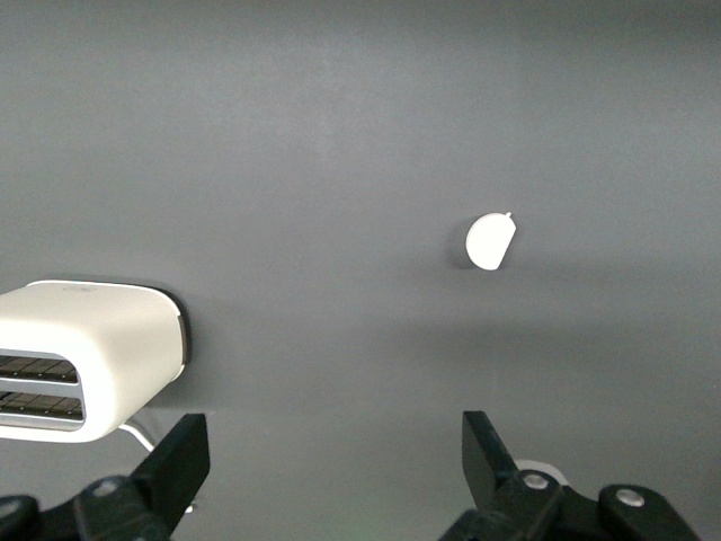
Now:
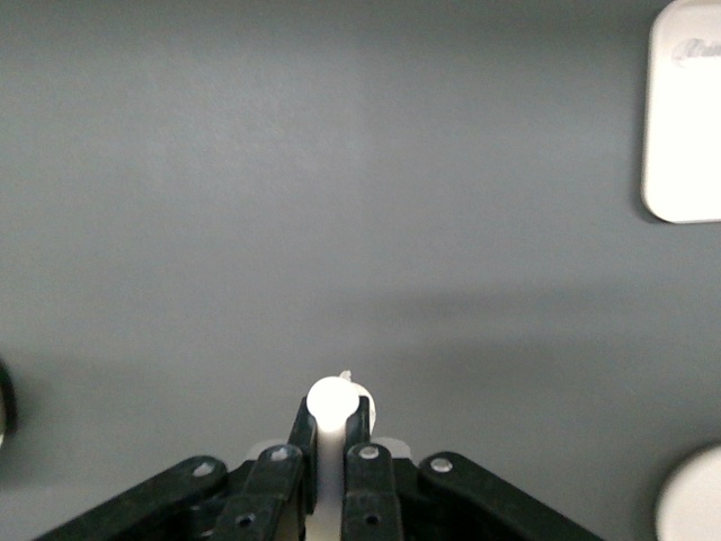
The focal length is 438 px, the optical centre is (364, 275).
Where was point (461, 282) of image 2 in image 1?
[592, 265]
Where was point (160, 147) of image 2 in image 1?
[329, 126]
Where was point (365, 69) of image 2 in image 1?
[525, 59]
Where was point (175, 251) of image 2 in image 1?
[333, 220]
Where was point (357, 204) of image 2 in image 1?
[503, 187]
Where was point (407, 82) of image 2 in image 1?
[565, 73]
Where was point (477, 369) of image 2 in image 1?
[597, 346]
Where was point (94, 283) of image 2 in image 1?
[262, 243]
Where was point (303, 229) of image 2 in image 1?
[450, 207]
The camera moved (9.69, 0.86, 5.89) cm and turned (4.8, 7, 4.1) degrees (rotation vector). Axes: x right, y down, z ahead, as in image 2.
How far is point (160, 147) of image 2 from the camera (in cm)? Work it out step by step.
Same point in image 1: (329, 126)
Lens distortion: small
Without the rotation = (329, 126) rotated by (-4.8, -7, -4.1) degrees = (267, 168)
Parallax in x = 267 − 160 = 107 px
Pixels from centre = 267 − 364 = -97 px
Depth = (focal length × move right − pixels from centre × move ahead) / parallax = (438 × 9.69 − (-97) × 5.89) / 107 = (4244.22 − (-571.33)) / 107 = 4815.55 / 107 = 45.0 cm
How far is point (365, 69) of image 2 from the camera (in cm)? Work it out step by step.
Same point in image 1: (525, 59)
Lens distortion: small
Without the rotation = (525, 59) rotated by (-4.8, -7, -4.1) degrees = (449, 101)
Parallax in x = 449 − 365 = 84 px
Pixels from centre = 449 − 364 = 85 px
Depth = (focal length × move right − pixels from centre × move ahead) / parallax = (438 × 9.69 − 85 × 5.89) / 84 = (4244.22 − 500.65) / 84 = 3743.57 / 84 = 44.6 cm
